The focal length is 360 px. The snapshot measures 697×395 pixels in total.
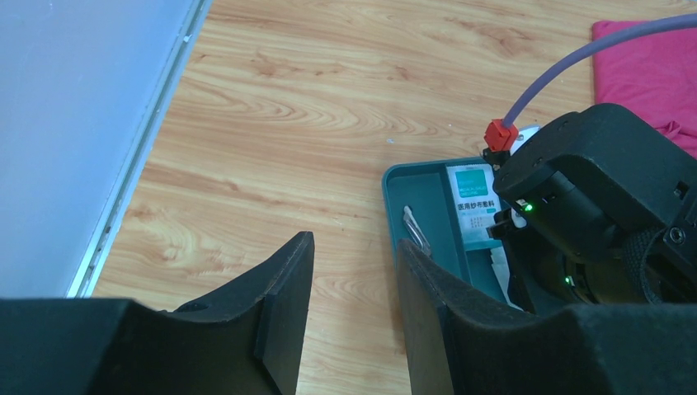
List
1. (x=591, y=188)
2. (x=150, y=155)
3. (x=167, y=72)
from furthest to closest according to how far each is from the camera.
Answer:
(x=167, y=72) → (x=150, y=155) → (x=591, y=188)

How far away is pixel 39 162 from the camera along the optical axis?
0.35 m

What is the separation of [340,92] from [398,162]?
0.12 m

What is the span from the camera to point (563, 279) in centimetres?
22.8

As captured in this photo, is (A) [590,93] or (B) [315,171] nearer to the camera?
(B) [315,171]

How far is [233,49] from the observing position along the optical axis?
489 mm

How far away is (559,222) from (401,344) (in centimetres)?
24.9

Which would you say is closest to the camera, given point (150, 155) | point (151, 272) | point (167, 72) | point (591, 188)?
point (591, 188)

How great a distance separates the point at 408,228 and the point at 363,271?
0.07 metres

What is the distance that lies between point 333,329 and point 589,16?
1.909ft

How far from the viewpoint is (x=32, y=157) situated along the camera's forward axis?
345mm

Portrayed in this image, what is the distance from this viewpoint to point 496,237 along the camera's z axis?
0.867 ft

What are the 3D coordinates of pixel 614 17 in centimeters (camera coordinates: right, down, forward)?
(40.3, -27.3, 52.9)

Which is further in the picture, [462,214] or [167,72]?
[167,72]

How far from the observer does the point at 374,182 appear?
43.2 centimetres

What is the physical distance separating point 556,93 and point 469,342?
53.1cm

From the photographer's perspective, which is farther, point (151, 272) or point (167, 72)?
point (167, 72)

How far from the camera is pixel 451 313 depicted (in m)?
0.07

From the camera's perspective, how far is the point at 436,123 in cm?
46.1

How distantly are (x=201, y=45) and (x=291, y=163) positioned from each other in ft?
0.72

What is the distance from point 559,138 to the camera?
0.567 feet

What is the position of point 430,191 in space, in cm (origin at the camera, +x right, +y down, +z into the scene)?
(9.9, -0.7, 42.9)

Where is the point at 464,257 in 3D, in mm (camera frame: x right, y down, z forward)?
(128, 66, 387)
